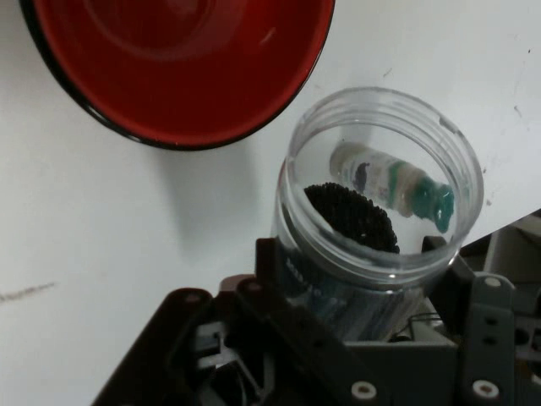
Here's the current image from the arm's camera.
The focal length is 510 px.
### Estimate the camera's range to the surface at (69, 369).
A. 3.8 centimeters B. 15.9 centimeters C. 7.8 centimeters D. 32.5 centimeters
D.

### Is the surface at (415, 331) further back in the scene than the surface at (265, 82)?
A. Yes B. No
A.

### Kindly provide the distance between the surface at (69, 369) and the surface at (247, 134).
A. 8.6 centimeters B. 19.0 centimeters
B.

### Let me check the distance from the surface at (111, 358) to the surface at (525, 191).
A. 27.4 centimeters B. 50.2 centimeters C. 15.0 centimeters
B.

